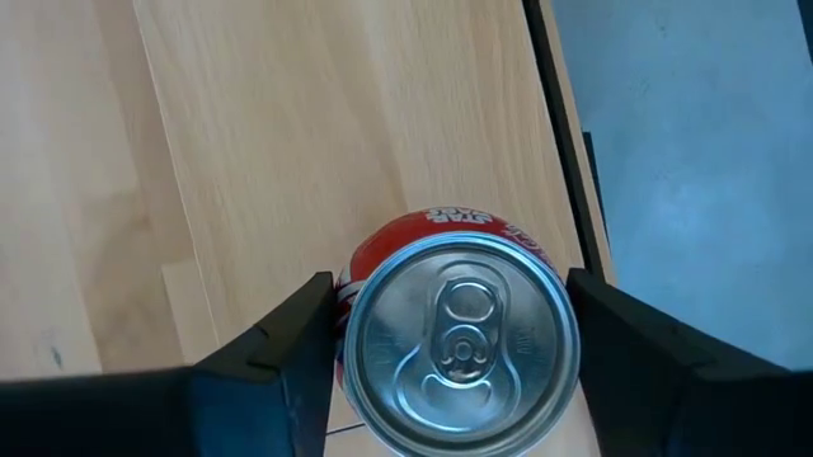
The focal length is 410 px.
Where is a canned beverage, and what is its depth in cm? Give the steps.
Location: (459, 354)
Endpoints: (342, 332), (577, 332)
Apparent span = 577 - 342 = 235 px
Actual span: about 5.2 cm
Depth = focal length * actual span / apparent span = 410 * 5.2 / 235 = 9.1 cm
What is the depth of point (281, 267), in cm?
20.9
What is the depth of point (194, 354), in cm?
25.1
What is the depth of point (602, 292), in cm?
9.2
